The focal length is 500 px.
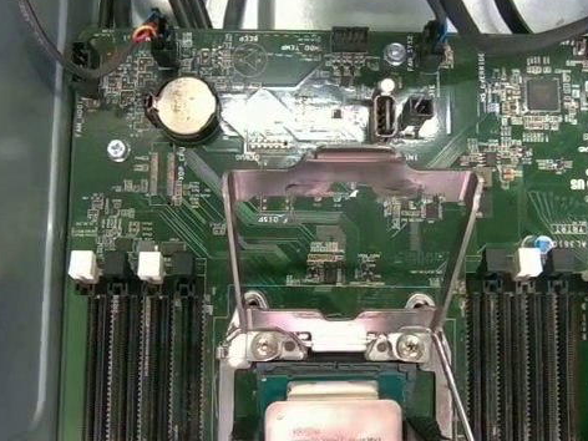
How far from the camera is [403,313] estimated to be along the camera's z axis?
16.1cm

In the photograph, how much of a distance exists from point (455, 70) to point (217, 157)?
88mm

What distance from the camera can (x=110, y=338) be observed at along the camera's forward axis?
159 mm

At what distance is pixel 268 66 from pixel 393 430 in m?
0.127

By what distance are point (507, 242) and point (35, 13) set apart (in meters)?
0.167

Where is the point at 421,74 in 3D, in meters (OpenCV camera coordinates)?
(0.045, -0.051, 0.174)

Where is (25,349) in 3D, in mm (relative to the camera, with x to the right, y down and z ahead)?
(-80, 38, 146)

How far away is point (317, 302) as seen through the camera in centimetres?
16.3

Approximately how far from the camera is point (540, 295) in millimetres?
157

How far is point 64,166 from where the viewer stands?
0.167m

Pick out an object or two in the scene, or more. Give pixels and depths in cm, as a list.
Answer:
- cpu cover (350,172): 16.5 cm
- motherboard (556,167): 16.9 cm

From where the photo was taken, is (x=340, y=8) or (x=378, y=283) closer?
(x=378, y=283)

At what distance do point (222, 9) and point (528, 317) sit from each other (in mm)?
158

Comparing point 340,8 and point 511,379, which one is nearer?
point 511,379

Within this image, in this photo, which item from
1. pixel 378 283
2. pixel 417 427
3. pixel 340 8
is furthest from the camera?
pixel 340 8

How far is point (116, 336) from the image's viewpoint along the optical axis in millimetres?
159

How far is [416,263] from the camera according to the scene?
0.539 feet

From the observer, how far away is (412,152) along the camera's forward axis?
0.169 m
